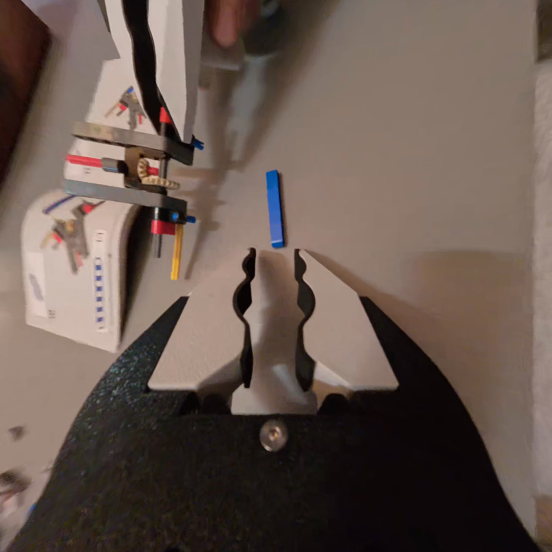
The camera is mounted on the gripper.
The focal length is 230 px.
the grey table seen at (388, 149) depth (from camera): 15.0 cm
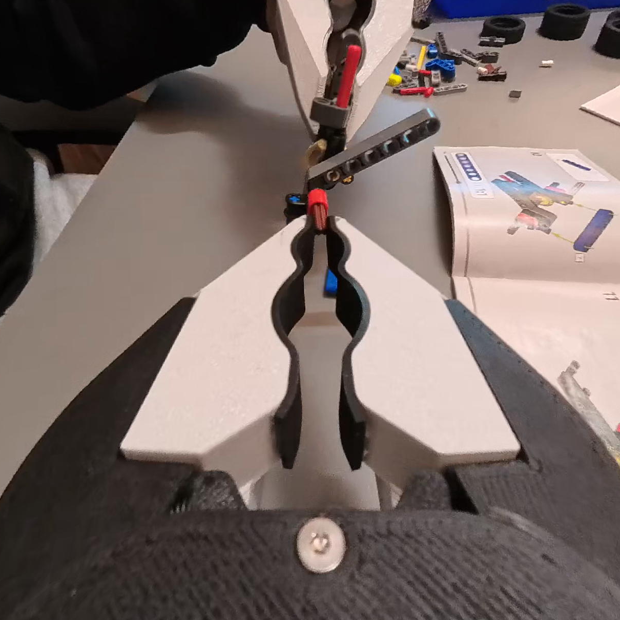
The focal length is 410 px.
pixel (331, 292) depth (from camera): 22.6 cm
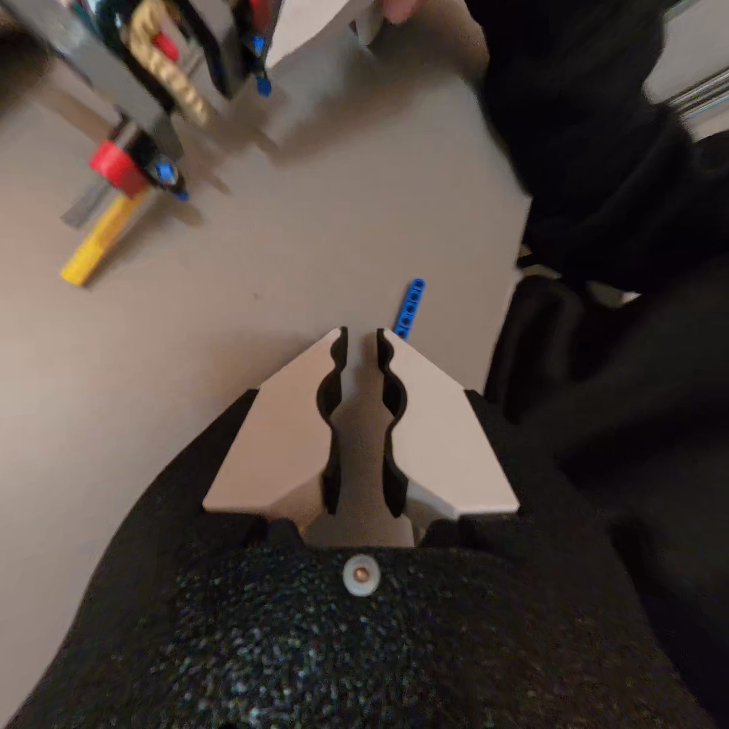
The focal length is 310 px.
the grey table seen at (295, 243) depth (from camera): 14.3 cm
